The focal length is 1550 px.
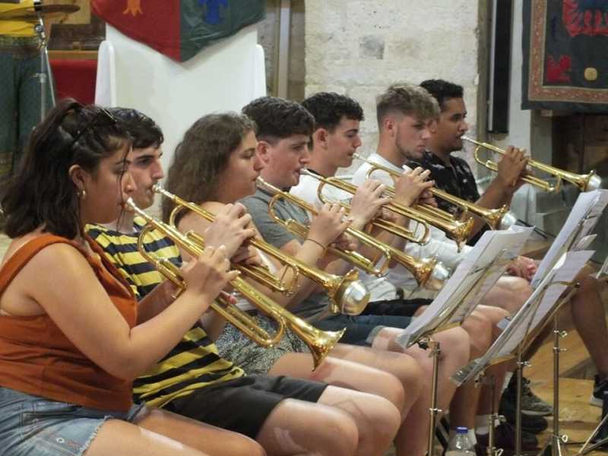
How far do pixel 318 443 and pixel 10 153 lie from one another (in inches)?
167

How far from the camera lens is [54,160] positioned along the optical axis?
3.31m

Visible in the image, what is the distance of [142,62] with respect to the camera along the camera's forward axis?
26.4ft

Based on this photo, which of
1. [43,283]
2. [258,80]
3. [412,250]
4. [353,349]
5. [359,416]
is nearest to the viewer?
[43,283]

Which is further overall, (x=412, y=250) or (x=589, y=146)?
(x=589, y=146)

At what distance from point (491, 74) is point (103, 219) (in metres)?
6.52

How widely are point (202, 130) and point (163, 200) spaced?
0.34 m

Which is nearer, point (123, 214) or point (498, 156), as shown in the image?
point (123, 214)

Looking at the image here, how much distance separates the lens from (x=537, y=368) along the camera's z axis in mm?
7525

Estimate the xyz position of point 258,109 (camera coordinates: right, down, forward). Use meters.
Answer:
(-0.16, -0.41, 5.39)

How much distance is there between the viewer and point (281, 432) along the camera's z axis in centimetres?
384

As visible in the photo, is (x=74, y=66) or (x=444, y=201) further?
(x=74, y=66)

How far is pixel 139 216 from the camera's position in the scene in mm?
3934

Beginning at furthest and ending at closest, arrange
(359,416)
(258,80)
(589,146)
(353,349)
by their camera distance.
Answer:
(589,146)
(258,80)
(353,349)
(359,416)

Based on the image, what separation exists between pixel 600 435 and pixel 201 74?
3.33m

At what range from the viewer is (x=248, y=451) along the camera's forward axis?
3.51 metres

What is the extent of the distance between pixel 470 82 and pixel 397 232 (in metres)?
4.30

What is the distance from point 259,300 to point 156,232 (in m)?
0.51

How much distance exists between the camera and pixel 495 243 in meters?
3.83

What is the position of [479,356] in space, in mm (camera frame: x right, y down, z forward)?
(632, 465, 5597)

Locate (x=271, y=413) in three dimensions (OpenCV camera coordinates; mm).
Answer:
(-81, 462, 3877)

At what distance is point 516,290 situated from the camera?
6298 mm

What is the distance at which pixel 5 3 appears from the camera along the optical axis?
24.2 feet
